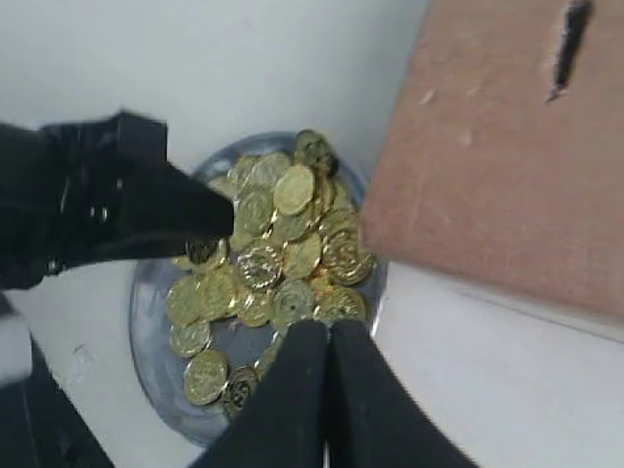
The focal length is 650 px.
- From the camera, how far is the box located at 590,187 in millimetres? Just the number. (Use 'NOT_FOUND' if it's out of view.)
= 214
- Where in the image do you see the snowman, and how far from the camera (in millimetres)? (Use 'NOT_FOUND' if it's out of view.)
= NOT_FOUND
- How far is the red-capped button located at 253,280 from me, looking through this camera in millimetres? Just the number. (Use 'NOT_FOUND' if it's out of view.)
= NOT_FOUND
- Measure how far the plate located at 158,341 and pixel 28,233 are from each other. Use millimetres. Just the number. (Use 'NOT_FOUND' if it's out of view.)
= 206
